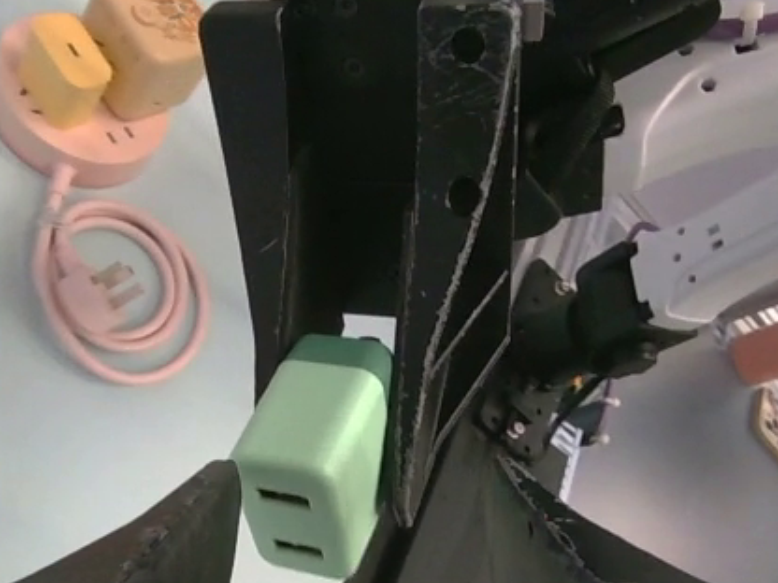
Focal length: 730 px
- Say whether the arm needs to shift left or right to align with the yellow plug seen at x=64, y=64. Answer in JSON.
- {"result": "left"}
- Distance from the jaw tips to the yellow plug seen at x=64, y=64 along the approach axis, in cm? Answer in JSON.
- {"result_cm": 29.1}
